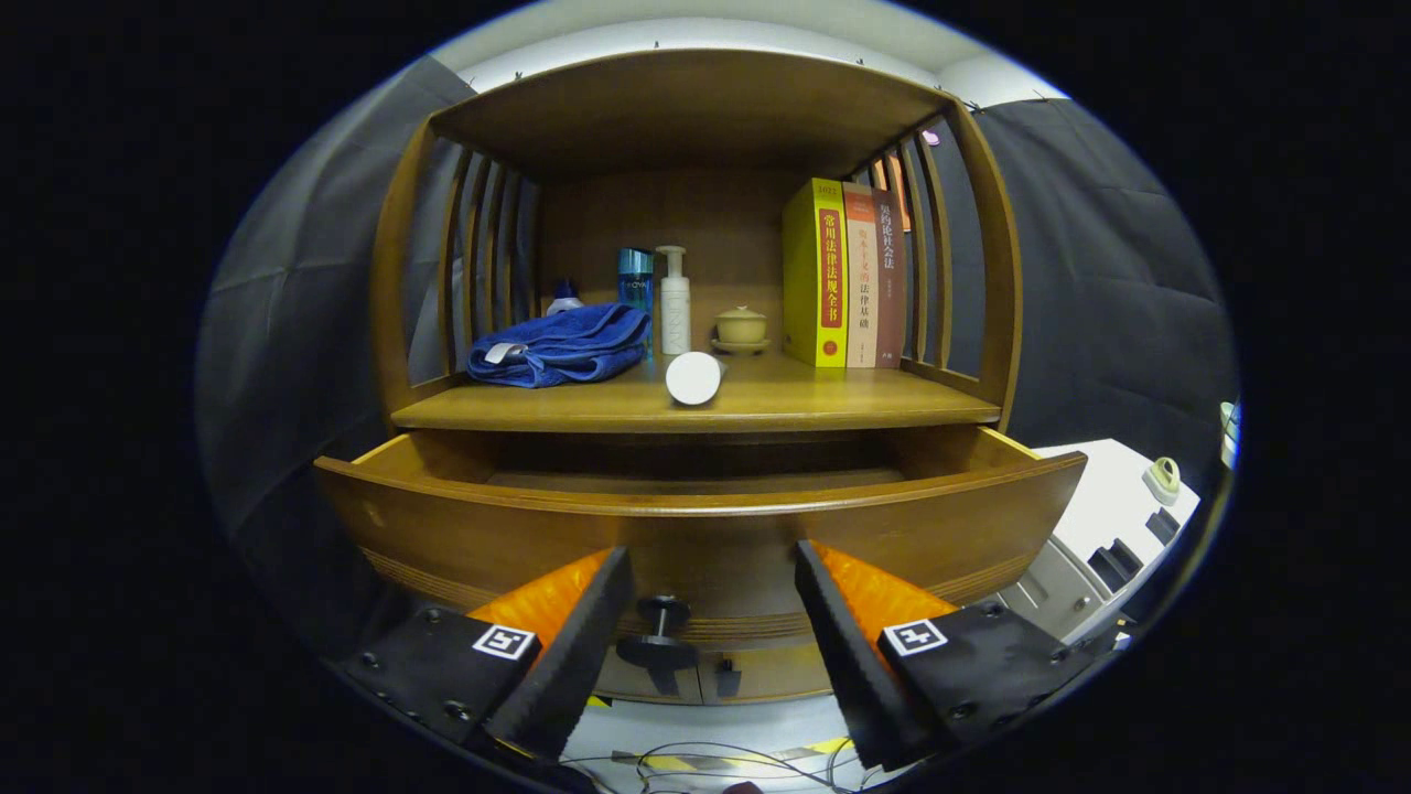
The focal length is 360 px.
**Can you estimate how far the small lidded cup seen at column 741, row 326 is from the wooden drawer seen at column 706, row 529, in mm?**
Around 382 millimeters.

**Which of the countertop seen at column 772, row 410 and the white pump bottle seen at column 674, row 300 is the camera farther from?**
The white pump bottle.

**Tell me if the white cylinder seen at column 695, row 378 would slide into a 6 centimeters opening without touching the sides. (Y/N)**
Y.

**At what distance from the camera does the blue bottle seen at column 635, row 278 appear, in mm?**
Around 458 millimeters.

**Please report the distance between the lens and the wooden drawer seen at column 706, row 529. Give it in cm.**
Around 14.1 centimeters.

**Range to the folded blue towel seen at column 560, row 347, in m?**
Around 0.307 meters.

